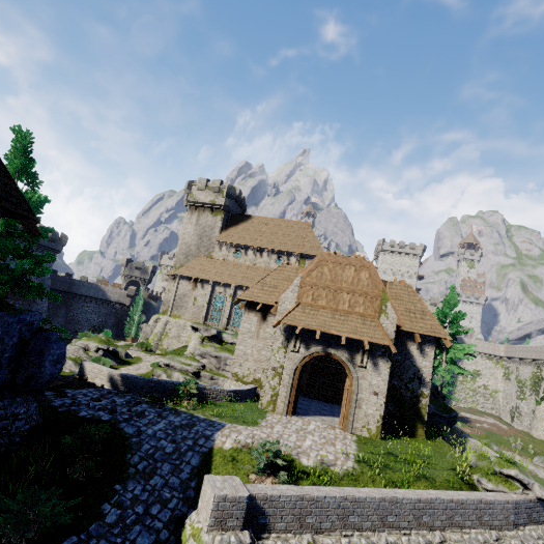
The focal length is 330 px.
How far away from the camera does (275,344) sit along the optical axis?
61.1 feet

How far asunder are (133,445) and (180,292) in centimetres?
3280

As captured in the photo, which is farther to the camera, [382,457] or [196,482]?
[382,457]

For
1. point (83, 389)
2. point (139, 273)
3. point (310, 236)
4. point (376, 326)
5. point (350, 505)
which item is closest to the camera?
point (350, 505)

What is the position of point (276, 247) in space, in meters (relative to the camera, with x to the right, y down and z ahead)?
(0.45, -3.29, 44.84)

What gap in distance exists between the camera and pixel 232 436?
12.7 metres

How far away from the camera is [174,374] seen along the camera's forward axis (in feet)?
82.2

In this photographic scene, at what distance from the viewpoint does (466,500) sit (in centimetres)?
1194

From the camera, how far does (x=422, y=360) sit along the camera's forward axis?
65.5 ft

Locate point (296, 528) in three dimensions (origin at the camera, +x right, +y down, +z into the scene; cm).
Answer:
(68, 722, 923)

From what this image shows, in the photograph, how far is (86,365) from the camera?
1685cm

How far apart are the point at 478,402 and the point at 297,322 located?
78305 millimetres

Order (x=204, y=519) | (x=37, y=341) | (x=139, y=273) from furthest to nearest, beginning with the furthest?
(x=139, y=273)
(x=37, y=341)
(x=204, y=519)

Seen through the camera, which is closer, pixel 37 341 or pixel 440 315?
pixel 37 341

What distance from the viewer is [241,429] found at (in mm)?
13739

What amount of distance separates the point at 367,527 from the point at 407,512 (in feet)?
5.35

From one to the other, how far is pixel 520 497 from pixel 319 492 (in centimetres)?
938

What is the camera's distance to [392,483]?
12.4 m

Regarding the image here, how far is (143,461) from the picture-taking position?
10.6m

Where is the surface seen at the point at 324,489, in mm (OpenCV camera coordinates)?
(1577, 6606, 10027)

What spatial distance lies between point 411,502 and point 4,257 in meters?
16.2

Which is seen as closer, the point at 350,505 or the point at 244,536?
the point at 244,536

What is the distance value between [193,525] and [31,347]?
7.50m
